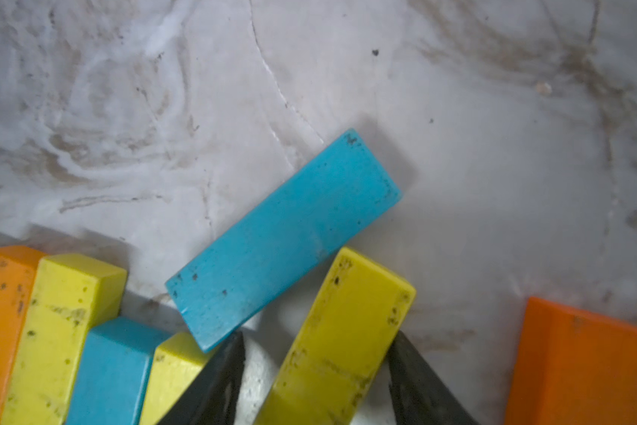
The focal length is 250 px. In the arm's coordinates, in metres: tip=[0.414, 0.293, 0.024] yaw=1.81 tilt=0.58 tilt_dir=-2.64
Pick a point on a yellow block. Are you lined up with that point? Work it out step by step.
Yellow block: at (343, 330)
Spot straight below the gripper: (318, 346)
Error right in the image ≈ 0.011 m
Error up in the image ≈ 0.011 m
Image right, in the arm's axes = (cos(yaw), sin(yaw)) = (cos(1.81), sin(1.81)) = (-0.237, 0.972)
Image up, in the arm's axes = (-sin(yaw), cos(yaw)) = (-0.972, -0.237)
Move = error right · image right + error up · image up = 0.011 · (-0.237, 0.972) + 0.011 · (-0.972, -0.237) = (-0.013, 0.008) m
New position = tip + move = (0.414, 0.293) + (-0.013, 0.008) = (0.401, 0.301) m
Length of the move = √((-0.013)² + 0.008²) = 0.015 m
Lined up (within 0.02 m)? 0.015 < 0.02, so yes
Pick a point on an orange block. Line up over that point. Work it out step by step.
Orange block: at (593, 368)
Spot straight below the gripper: (318, 346)
Error right in the image ≈ 0.086 m
Error up in the image ≈ 0.003 m
Image right, in the arm's axes = (cos(yaw), sin(yaw)) = (cos(1.81), sin(1.81)) = (-0.237, 0.972)
Image up, in the arm's axes = (-sin(yaw), cos(yaw)) = (-0.972, -0.237)
Move = error right · image right + error up · image up = 0.086 · (-0.237, 0.972) + 0.003 · (-0.972, -0.237) = (-0.023, 0.083) m
New position = tip + move = (0.414, 0.293) + (-0.023, 0.083) = (0.391, 0.376) m
Length of the move = √((-0.023)² + 0.083²) = 0.086 m
Lined up before the move (within 0.02 m)? 0.086 ≥ 0.02, so no
